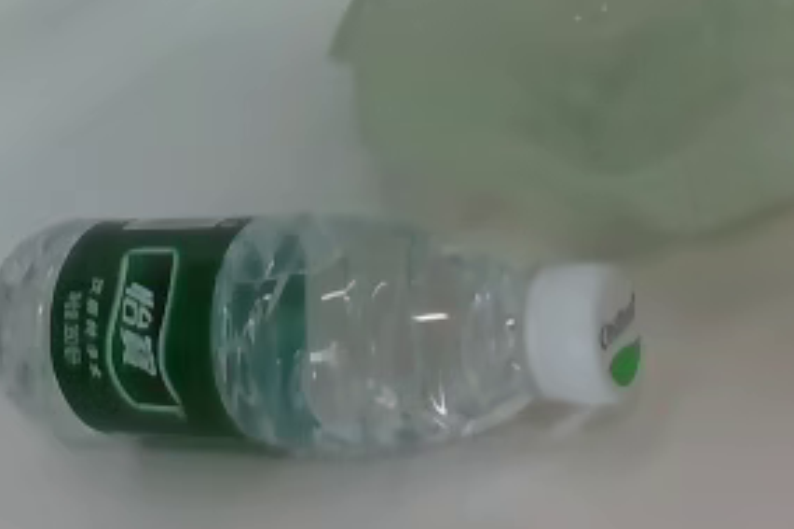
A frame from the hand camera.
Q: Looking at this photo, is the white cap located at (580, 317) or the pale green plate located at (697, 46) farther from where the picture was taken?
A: pale green plate
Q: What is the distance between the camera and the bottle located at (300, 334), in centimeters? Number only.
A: 41.8
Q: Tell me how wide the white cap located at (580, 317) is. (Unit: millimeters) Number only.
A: 26
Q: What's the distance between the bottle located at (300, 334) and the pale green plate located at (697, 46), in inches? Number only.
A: 7.7
